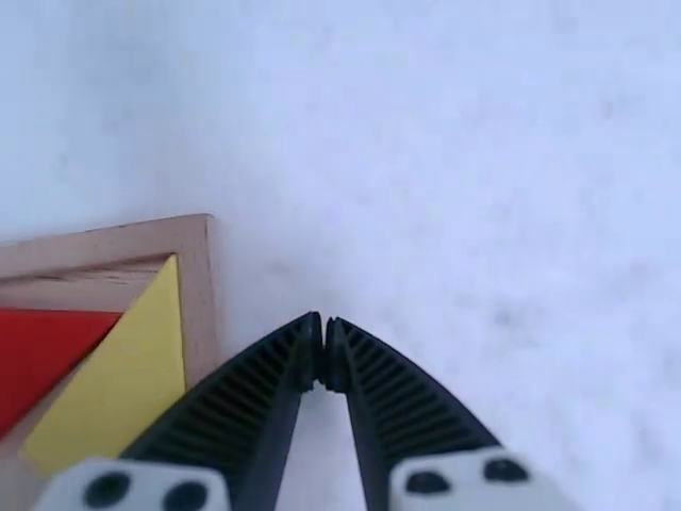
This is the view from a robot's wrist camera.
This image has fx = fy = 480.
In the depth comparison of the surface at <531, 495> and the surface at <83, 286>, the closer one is the surface at <531, 495>.
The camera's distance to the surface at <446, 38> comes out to 14 cm.
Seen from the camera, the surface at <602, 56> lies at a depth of 14 cm.
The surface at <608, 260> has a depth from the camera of 13 cm.
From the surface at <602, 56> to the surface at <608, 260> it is 6 cm.
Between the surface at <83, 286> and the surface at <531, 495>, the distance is 13 cm.
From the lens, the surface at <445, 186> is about 14 cm away.
